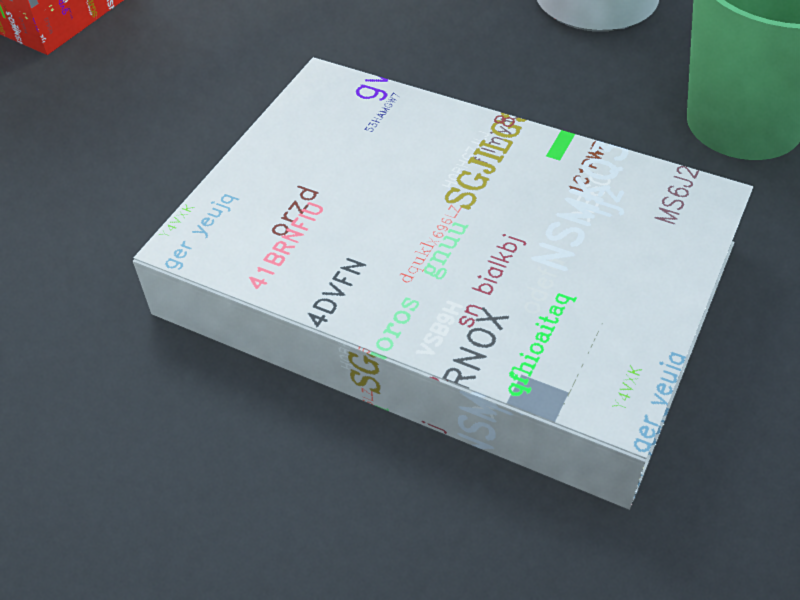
Operator: Estimate the distance from the camera to the book at column 455, row 269.
[A] 384 millimetres
[B] 267 millimetres
Robot: [A]
Operator: Estimate the distance from the camera to the surface at column 555, row 113.
[A] 495 millimetres
[B] 1352 millimetres
[C] 818 millimetres
Robot: [A]
Operator: Estimate the distance from the camera to the surface at column 328, row 95.
[A] 454 millimetres
[B] 229 millimetres
[C] 902 millimetres
[D] 115 millimetres
Robot: [A]
Operator: Estimate the distance from the camera to the surface at column 642, row 277.
[A] 704 millimetres
[B] 379 millimetres
Robot: [B]
Operator: Estimate the distance from the camera to the surface at column 355, row 189.
[A] 2246 millimetres
[B] 1278 millimetres
[C] 414 millimetres
[D] 728 millimetres
Robot: [C]
Operator: Estimate the distance from the camera to the surface at column 644, row 249.
[A] 388 millimetres
[B] 201 millimetres
Robot: [A]
Operator: At what distance from the camera does the surface at column 193, row 441 appear?
[A] 857 millimetres
[B] 569 millimetres
[C] 1292 millimetres
[D] 378 millimetres
Robot: [D]
Operator: I want to know how far the surface at column 42, row 34 is from the camera.
[A] 987 millimetres
[B] 528 millimetres
Robot: [B]
